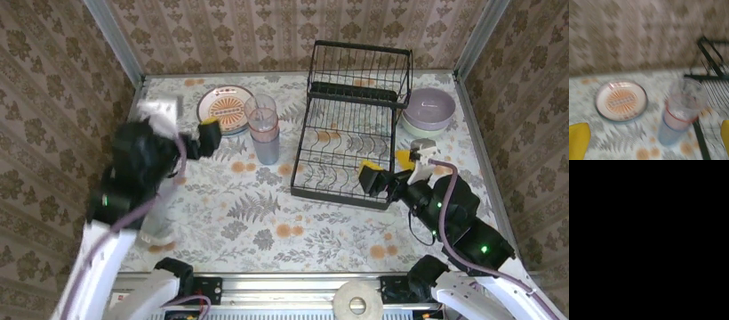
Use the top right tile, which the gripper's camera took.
How far is the plate at pixel (621, 101) from the end of the gripper fingers? I need it in m. Round it. Leave out the unit.
0.44
